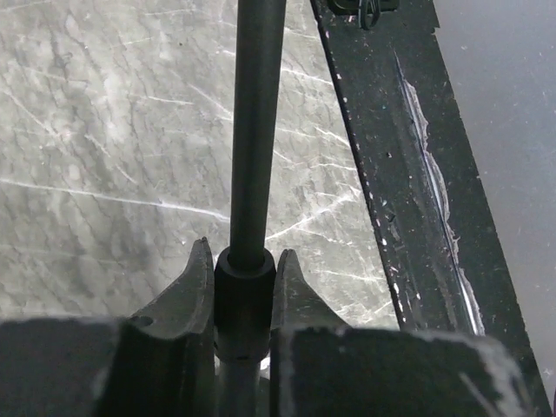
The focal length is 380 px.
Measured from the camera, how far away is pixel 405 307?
300 millimetres

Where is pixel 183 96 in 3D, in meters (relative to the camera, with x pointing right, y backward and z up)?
(-0.069, -0.271, 0.081)

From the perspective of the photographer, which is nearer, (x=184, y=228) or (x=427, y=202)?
(x=184, y=228)

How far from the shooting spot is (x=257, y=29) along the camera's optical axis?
3.39 inches

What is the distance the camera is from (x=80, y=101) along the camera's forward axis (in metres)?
0.248

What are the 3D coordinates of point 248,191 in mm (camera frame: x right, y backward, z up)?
(-8, -107, 5)

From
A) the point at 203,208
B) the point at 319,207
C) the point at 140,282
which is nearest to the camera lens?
the point at 140,282

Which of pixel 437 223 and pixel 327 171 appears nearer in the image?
pixel 327 171

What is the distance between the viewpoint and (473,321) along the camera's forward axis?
12.37 inches

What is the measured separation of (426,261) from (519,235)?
10.7cm

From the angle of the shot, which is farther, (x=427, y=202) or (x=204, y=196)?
(x=427, y=202)

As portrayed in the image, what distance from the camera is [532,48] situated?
0.395 meters

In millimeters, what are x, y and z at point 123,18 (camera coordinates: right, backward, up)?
(-111, -267, 137)

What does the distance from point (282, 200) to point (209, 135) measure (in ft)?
0.236

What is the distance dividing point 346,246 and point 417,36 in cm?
21.0

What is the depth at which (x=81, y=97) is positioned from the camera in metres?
0.249

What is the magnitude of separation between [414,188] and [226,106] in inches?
6.71

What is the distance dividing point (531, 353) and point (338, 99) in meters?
0.277

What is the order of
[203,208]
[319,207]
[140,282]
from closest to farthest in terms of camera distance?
[140,282], [203,208], [319,207]

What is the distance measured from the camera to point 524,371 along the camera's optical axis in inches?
12.68

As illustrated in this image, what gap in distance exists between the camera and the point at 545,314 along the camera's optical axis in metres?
0.340

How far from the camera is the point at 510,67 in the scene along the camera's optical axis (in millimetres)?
379

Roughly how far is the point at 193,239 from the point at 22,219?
0.345ft
